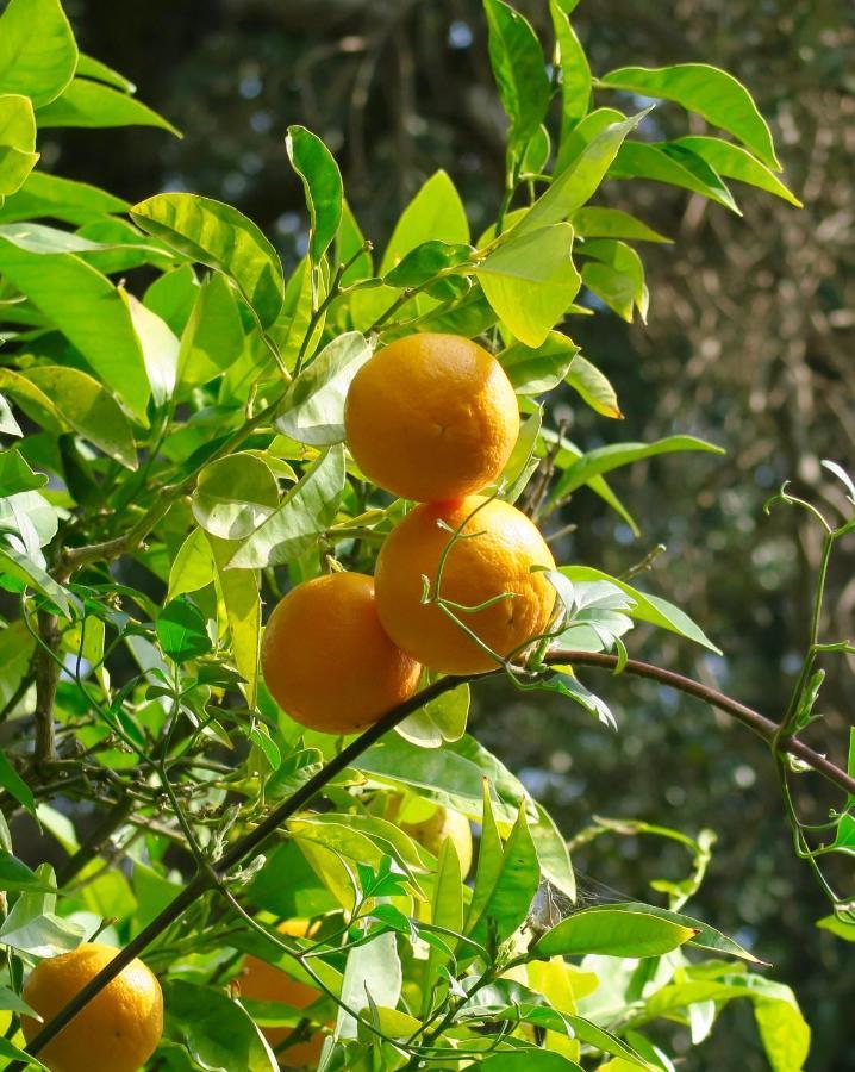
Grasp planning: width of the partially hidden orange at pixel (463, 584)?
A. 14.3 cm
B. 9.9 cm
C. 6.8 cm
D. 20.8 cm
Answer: C. 6.8 cm
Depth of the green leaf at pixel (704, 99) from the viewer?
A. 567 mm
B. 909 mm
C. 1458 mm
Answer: B. 909 mm
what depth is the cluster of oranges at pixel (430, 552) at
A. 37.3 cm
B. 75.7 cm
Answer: B. 75.7 cm
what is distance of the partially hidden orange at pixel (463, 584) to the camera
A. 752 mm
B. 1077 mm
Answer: A. 752 mm
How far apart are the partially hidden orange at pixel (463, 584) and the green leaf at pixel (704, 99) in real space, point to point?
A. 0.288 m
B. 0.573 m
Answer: A. 0.288 m
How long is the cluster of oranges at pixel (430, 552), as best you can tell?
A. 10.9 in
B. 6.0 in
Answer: B. 6.0 in
